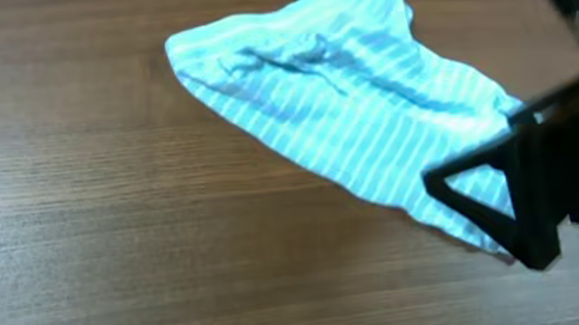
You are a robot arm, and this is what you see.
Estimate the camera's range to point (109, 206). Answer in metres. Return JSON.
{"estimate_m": 0.300}
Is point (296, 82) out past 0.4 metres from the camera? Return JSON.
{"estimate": false}
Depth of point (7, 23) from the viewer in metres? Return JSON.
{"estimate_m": 0.318}
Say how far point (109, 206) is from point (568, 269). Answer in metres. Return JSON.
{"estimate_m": 0.339}
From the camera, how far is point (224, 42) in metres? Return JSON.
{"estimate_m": 0.328}
